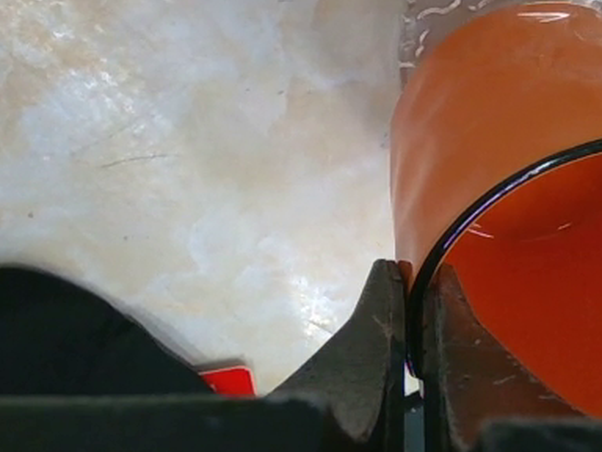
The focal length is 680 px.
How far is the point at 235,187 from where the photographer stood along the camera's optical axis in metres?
0.227

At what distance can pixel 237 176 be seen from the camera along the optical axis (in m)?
0.225

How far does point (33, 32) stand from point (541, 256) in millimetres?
155

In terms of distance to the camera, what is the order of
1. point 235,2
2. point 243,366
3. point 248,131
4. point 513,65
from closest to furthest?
point 513,65 < point 235,2 < point 248,131 < point 243,366

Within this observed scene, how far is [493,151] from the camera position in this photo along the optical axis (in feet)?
0.392

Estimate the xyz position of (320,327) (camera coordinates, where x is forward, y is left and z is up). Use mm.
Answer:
(272, -9, -40)

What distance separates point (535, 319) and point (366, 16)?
0.320 feet

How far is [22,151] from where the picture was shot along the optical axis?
0.214 m

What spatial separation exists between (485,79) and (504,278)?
0.214 ft

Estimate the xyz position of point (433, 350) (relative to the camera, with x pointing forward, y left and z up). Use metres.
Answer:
(0.094, -0.019, -0.017)

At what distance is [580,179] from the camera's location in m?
0.191

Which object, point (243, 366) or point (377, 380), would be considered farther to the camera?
point (243, 366)

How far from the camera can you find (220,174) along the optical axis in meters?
0.224

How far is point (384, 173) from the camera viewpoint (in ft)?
0.747

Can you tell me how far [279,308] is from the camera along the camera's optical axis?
0.868 ft

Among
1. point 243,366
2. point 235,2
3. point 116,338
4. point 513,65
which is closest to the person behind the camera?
point 513,65

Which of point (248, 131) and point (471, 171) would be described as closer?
point (471, 171)

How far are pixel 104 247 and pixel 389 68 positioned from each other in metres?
0.112

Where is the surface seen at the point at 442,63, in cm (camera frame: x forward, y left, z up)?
(18.2, -3.9, 4.5)

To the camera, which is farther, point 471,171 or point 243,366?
point 243,366

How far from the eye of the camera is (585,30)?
6.25 inches

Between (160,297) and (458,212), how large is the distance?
0.532 ft

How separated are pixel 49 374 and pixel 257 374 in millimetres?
78
